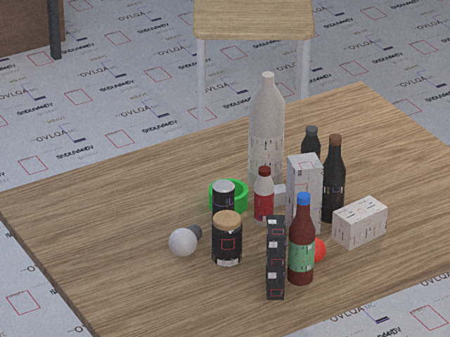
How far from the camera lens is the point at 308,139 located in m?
3.52

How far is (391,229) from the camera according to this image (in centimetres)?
343.6

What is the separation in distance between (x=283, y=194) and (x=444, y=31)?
2.76 meters

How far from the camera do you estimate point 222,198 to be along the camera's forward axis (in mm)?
3345

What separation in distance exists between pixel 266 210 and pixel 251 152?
7.24 inches

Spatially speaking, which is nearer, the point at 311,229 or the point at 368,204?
the point at 311,229

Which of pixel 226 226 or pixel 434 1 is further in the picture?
pixel 434 1

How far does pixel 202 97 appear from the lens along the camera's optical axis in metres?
5.22

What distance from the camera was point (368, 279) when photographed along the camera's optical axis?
128.85 inches

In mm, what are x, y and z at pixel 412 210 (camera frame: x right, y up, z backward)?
(460, -105, -3503)

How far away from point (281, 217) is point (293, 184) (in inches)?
7.05

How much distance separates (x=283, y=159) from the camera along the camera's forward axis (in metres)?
3.69

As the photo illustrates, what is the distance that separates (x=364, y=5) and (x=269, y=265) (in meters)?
3.29

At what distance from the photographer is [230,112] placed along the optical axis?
18.051 feet

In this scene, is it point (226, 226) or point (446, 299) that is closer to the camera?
point (226, 226)

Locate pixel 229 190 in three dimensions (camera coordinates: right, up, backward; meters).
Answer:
(0.011, -0.052, -3.339)

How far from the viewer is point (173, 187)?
3.58 metres
